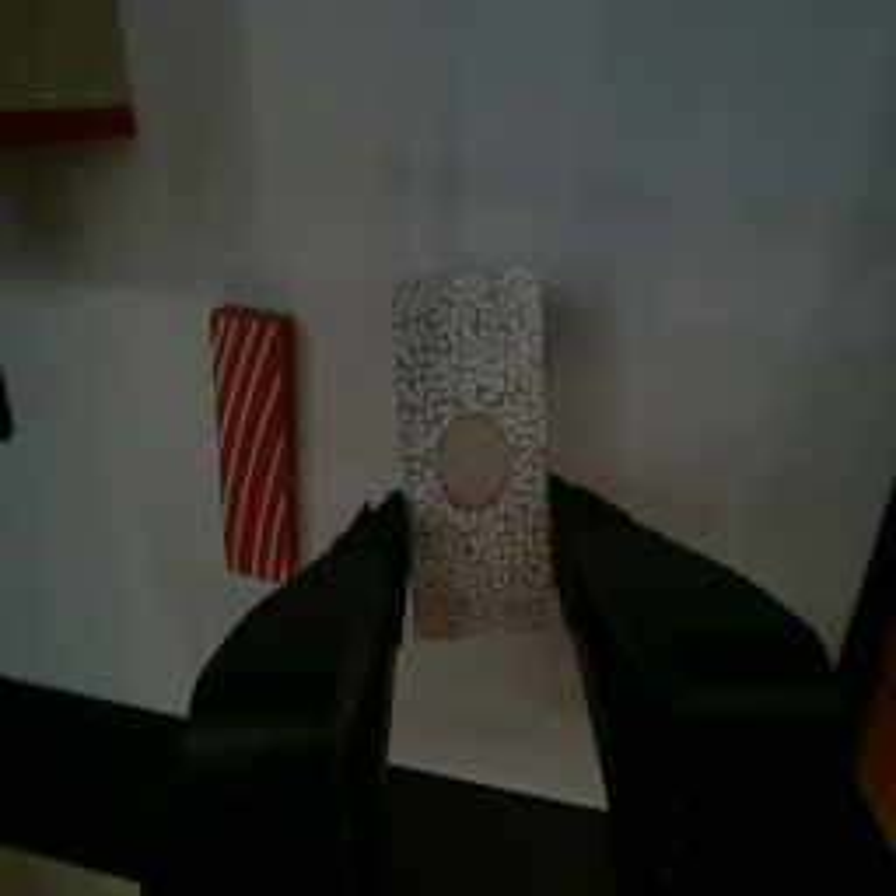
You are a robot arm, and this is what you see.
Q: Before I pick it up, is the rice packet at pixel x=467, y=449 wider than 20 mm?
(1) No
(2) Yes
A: (2) Yes
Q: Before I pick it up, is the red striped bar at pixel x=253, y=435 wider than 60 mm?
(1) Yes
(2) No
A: (2) No
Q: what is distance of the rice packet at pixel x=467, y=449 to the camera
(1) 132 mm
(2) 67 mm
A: (1) 132 mm
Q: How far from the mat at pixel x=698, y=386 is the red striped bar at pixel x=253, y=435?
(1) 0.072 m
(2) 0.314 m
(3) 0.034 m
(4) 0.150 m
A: (4) 0.150 m
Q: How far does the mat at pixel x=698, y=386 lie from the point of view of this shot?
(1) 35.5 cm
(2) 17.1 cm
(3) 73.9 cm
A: (2) 17.1 cm
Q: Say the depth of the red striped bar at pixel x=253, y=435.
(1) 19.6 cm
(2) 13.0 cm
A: (1) 19.6 cm
